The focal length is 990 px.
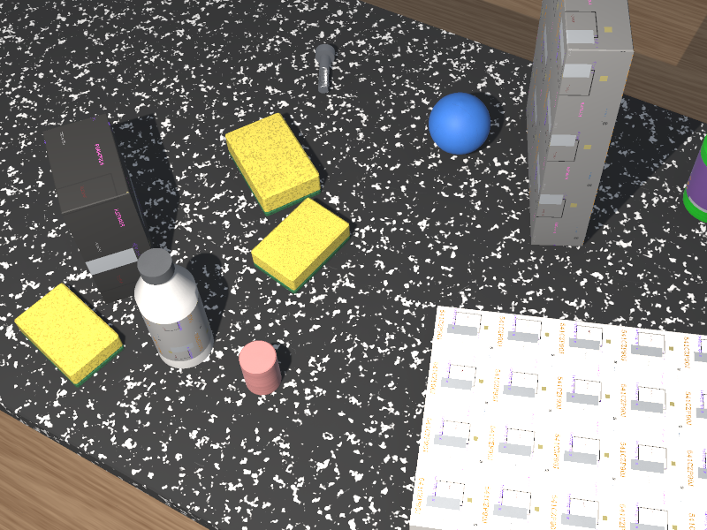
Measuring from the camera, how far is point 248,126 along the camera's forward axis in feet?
3.546

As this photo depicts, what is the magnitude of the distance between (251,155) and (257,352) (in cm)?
24.8

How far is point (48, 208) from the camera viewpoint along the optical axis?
1.073m

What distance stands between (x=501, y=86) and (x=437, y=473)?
1.653 ft

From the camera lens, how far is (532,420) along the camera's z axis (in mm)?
851

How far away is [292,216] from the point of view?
1018 mm

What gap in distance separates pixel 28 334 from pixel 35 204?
0.182 m

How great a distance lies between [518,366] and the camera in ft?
2.889

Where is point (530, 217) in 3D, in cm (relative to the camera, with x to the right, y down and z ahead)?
(18.5, -4.9, 103.2)

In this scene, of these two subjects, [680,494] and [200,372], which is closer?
[680,494]

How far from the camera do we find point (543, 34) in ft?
3.161

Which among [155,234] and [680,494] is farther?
[155,234]

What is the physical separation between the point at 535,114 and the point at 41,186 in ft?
1.771

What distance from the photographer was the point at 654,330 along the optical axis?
89.4 centimetres

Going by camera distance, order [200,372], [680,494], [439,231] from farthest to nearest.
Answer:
[439,231] → [200,372] → [680,494]

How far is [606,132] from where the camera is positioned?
0.867m

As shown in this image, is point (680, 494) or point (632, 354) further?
point (632, 354)

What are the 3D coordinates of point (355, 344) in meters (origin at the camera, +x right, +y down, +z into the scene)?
(0.002, 0.077, 0.964)

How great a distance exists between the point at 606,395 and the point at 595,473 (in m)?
0.074

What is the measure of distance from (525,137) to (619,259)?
0.602ft

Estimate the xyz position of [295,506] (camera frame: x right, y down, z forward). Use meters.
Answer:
(-0.051, 0.214, 0.876)

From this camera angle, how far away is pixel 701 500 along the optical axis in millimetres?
806

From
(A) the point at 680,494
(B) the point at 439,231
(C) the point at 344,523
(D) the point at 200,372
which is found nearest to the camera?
(A) the point at 680,494
